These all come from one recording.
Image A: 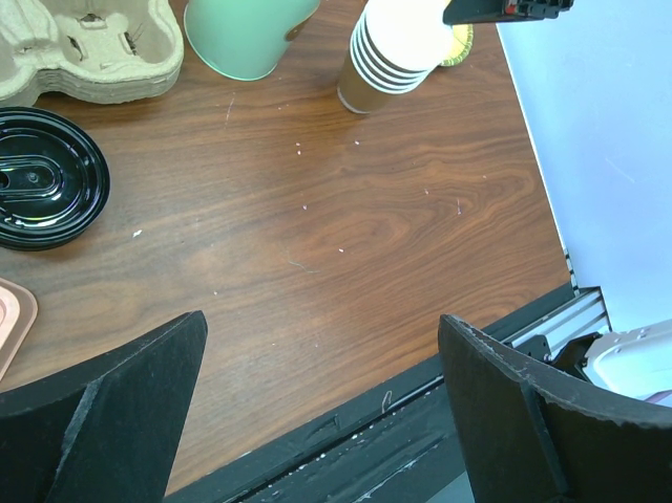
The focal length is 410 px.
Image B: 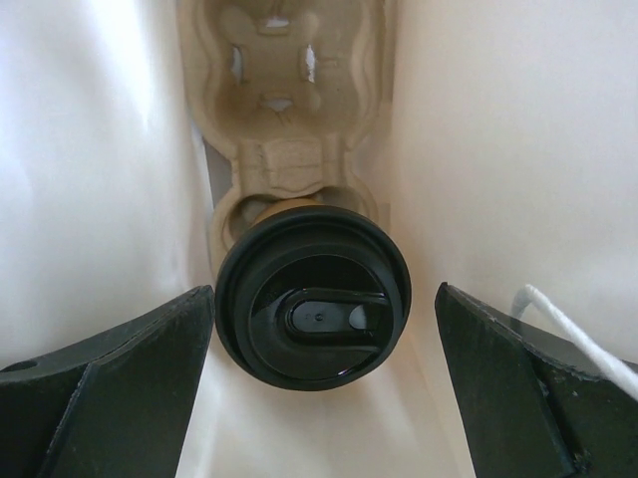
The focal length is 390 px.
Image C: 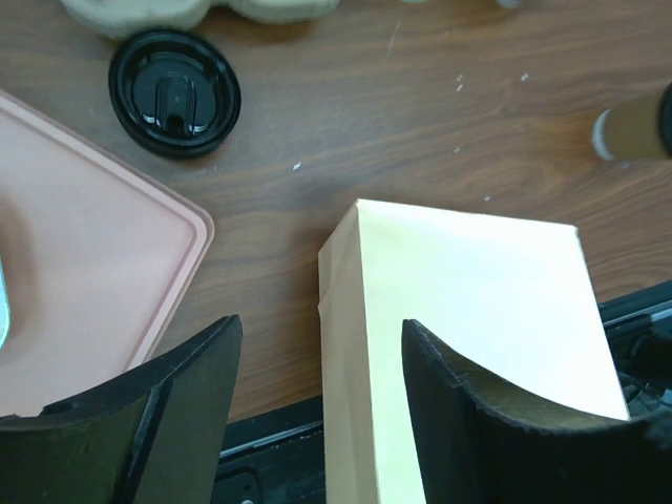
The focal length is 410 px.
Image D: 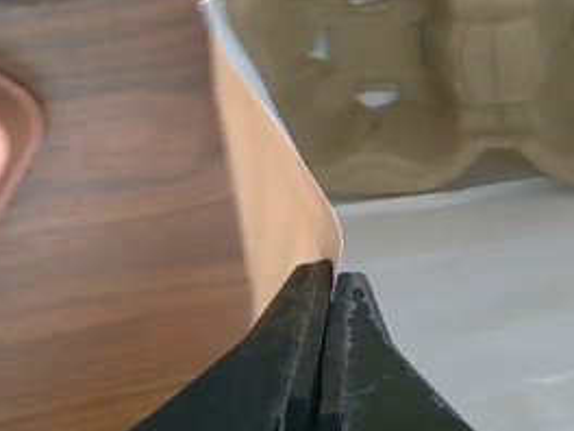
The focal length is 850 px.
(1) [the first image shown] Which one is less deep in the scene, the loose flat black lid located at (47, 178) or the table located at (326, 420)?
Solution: the loose flat black lid
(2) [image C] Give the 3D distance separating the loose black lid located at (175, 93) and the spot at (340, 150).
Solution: 15.4 centimeters
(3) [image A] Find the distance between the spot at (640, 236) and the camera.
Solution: 66.8 centimeters
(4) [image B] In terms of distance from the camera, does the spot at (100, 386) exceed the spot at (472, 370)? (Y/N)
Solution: N
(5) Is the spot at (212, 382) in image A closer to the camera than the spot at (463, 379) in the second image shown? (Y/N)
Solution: N
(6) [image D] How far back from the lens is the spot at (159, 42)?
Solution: 39.1 centimeters
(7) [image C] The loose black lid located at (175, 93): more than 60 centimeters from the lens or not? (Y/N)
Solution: N
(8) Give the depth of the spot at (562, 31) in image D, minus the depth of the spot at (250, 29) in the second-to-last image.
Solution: -4.9 centimeters
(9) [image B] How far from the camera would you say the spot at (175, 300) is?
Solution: 12.6 centimeters
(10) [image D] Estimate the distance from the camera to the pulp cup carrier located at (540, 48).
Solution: 31.0 centimeters
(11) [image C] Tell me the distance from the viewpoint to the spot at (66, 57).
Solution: 32.0 centimeters
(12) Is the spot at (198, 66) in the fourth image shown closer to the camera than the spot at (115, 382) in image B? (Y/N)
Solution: N
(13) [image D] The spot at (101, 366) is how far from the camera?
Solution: 44.3 centimeters
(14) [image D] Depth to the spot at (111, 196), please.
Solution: 41.4 centimeters
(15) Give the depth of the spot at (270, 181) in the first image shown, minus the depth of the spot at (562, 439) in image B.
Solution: 37.4 centimeters
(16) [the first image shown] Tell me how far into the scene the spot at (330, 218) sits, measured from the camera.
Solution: 47.5 centimeters
